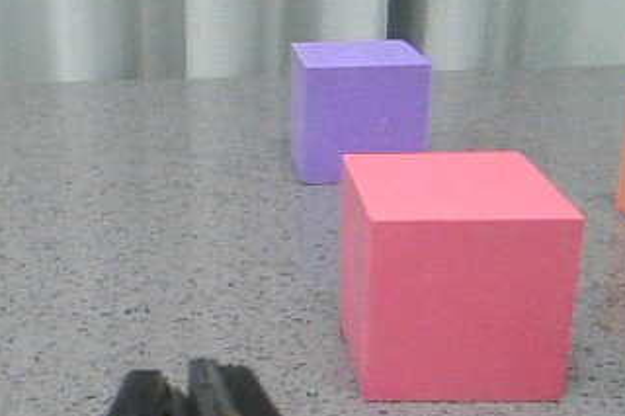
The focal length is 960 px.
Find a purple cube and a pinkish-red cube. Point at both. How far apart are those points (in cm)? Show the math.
Purple cube: pixel (358, 92), depth: about 46.4 cm
Pinkish-red cube: pixel (461, 243), depth: about 27.6 cm
Offset in the image plane: about 6.7 cm
Depth offset = 46.4 - 27.6 = 18.8 cm
Total distance = sqrt(offset in the image plane^2 + depth offset^2) = sqrt(6.7^2 + 18.8^2) = 20.0 cm
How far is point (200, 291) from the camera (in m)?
0.370
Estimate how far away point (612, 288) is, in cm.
36.8
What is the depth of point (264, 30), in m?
0.716
